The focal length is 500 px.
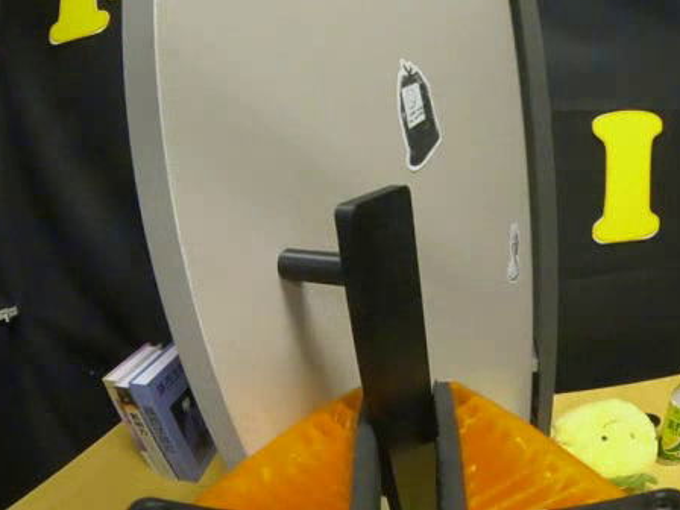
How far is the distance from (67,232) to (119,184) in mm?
195

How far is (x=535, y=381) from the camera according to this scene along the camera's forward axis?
0.45 m

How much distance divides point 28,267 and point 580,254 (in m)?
1.24

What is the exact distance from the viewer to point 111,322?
105.2 cm

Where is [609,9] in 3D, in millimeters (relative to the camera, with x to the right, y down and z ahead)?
(512, -529, 740)

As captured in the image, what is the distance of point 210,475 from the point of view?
74.9 centimetres

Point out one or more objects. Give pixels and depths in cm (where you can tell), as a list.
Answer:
- yellow plush toy [607,439]: 61.6 cm
- black bar handle [386,325]
- wooden table [94,507]
- shoe cabinet door [322,67]

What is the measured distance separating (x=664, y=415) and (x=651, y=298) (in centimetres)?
33.9

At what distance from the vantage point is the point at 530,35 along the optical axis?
0.34 metres

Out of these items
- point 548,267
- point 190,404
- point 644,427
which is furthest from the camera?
point 190,404

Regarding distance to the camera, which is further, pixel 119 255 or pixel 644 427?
pixel 119 255

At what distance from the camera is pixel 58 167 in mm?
955

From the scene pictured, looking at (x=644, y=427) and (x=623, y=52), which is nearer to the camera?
(x=644, y=427)

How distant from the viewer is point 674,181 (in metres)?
0.83

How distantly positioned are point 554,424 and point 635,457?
159 mm

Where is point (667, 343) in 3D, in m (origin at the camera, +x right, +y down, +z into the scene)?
(0.722, 0.265, 0.943)

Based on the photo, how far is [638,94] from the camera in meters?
0.79

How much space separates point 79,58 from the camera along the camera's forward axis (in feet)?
2.90
